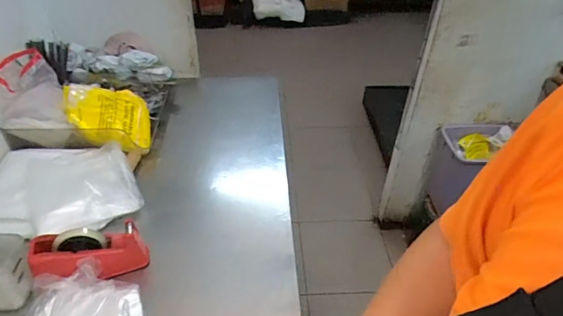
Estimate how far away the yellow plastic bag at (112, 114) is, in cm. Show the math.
Opposite edges: (64, 113), (151, 123)
Actual span ~ 22.5 cm
Span in pixels = sqrt((151 - 64)**2 + (123 - 113)**2) = 88 px
Focal length ~ 410 px
Distance from the camera = focal length * actual span / span in pixels = 410 * 22.5 / 88 = 104.8 cm
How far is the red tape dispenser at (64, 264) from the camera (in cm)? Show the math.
Opposite edges: (29, 268), (147, 245)
Actual span ~ 22.5 cm
Span in pixels = sqrt((147 - 29)**2 + (268 - 245)**2) = 120 px
Distance from the camera = focal length * actual span / span in pixels = 410 * 22.5 / 120 = 76.9 cm
